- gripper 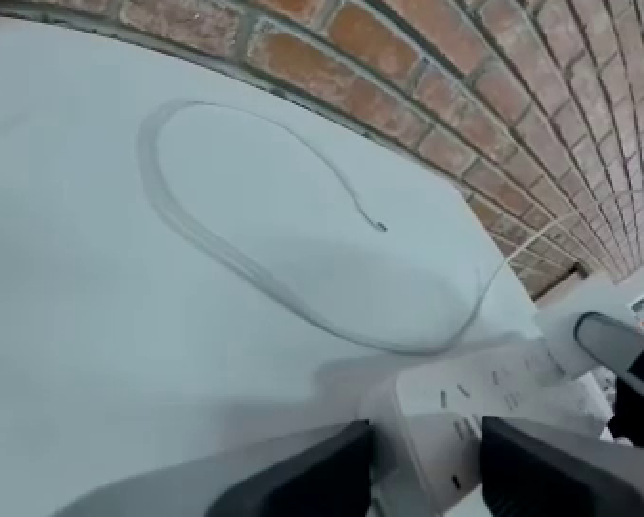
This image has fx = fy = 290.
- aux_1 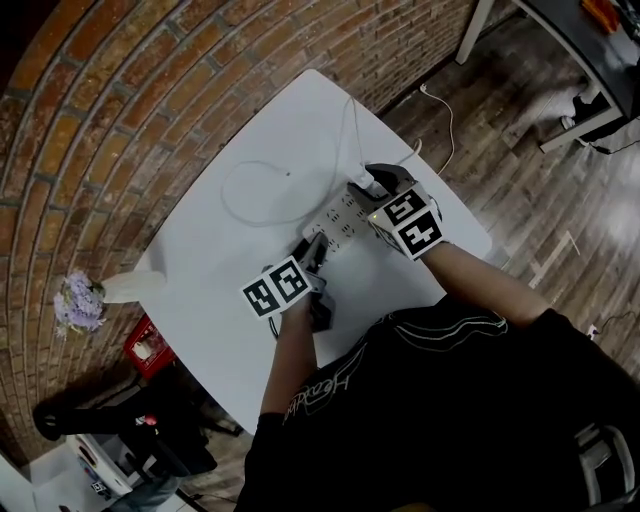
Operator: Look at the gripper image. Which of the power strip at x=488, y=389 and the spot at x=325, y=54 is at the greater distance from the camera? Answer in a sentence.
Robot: Of the power strip at x=488, y=389 and the spot at x=325, y=54, the one with the larger depth is the spot at x=325, y=54.
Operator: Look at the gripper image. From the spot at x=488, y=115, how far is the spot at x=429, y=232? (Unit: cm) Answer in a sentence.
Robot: The actual distance between the spot at x=488, y=115 and the spot at x=429, y=232 is close to 24.1 cm.
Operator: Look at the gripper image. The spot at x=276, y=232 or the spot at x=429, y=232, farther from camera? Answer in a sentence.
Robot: When the spot at x=276, y=232 and the spot at x=429, y=232 are compared by camera distance, the farther is the spot at x=429, y=232.
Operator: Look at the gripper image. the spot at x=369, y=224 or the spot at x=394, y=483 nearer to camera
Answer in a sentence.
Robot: Between the spot at x=369, y=224 and the spot at x=394, y=483, the one closer to the camera is the spot at x=394, y=483.
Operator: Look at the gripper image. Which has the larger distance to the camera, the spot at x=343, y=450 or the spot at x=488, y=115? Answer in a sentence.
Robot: Comparing the spot at x=488, y=115 and the spot at x=343, y=450, the more distant object is the spot at x=488, y=115.
